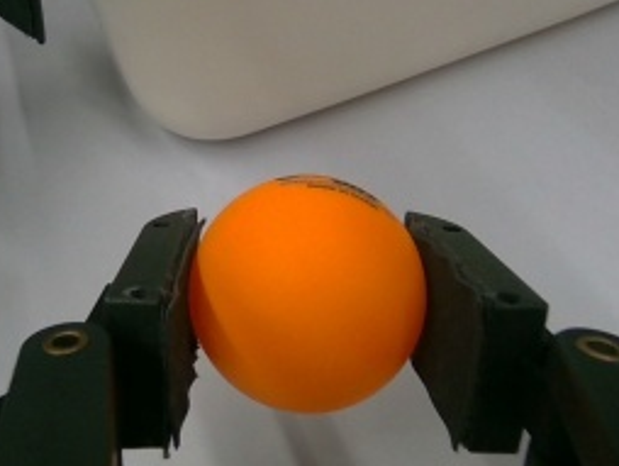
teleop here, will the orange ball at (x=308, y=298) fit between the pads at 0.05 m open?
Yes

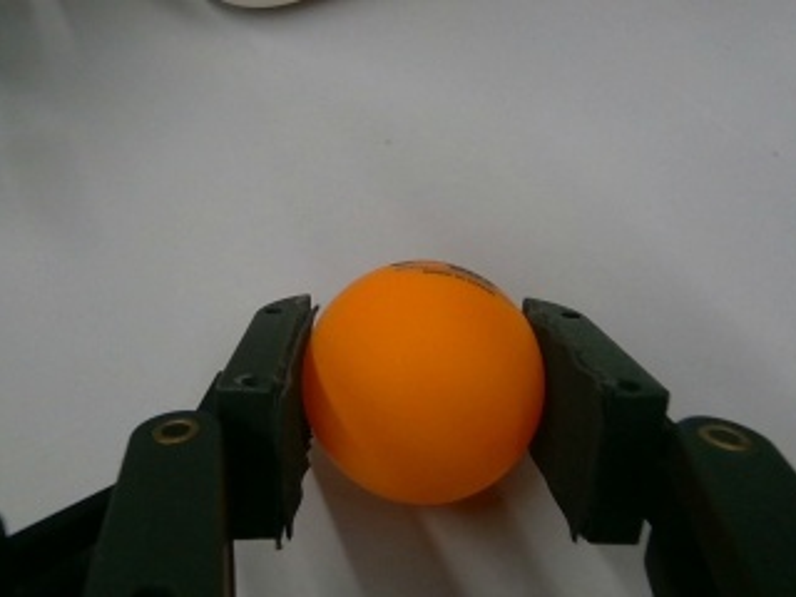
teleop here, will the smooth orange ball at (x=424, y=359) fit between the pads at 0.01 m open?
No

